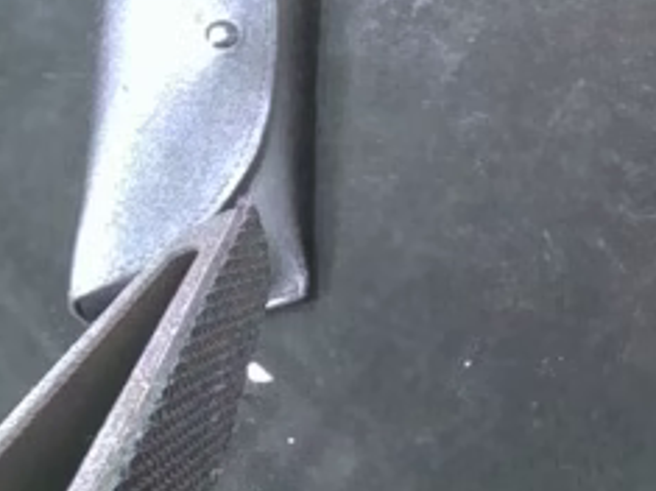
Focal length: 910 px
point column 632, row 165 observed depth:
26.9 centimeters
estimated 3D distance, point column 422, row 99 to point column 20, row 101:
15.9 centimeters
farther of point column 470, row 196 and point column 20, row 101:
point column 20, row 101
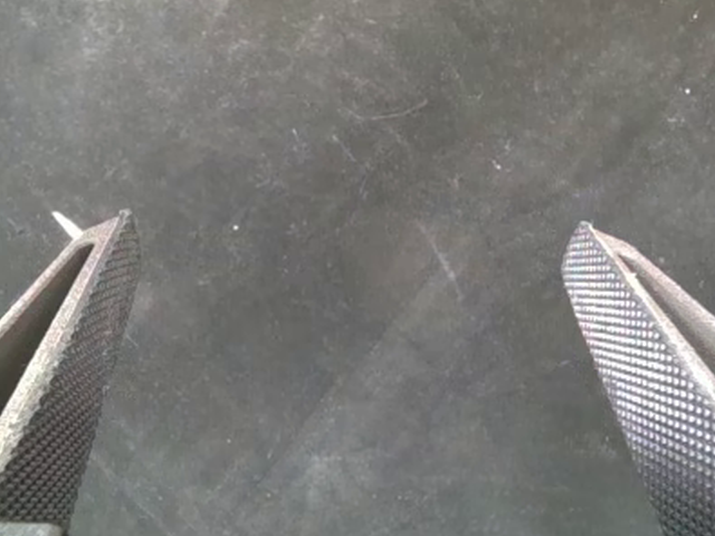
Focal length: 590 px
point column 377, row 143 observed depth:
24.0 centimeters
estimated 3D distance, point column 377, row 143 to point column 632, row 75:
10.1 centimeters
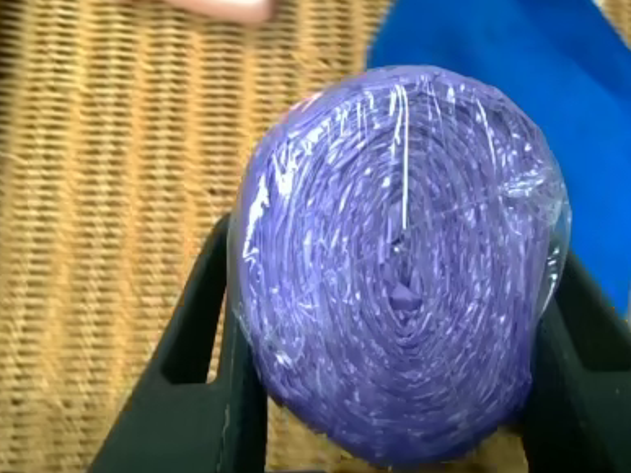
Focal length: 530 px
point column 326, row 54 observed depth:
28.4 centimeters
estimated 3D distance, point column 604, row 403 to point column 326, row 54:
24.6 centimeters
